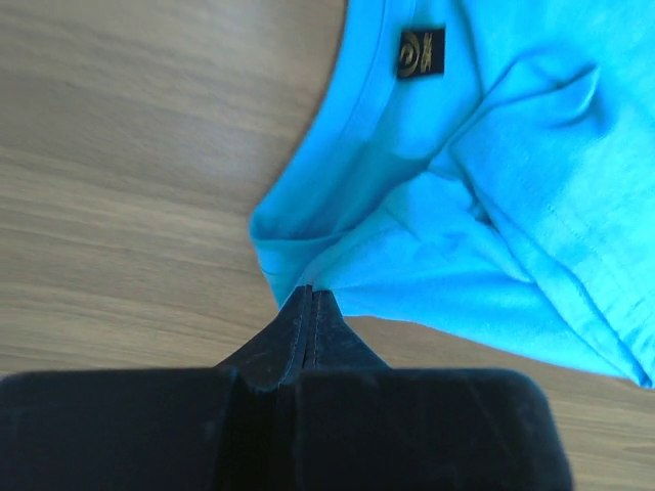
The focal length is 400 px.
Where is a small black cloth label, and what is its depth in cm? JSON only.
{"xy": [422, 56], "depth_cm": 14.1}
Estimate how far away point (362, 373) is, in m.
0.034
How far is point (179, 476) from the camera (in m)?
0.029
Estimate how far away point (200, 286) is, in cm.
19.3
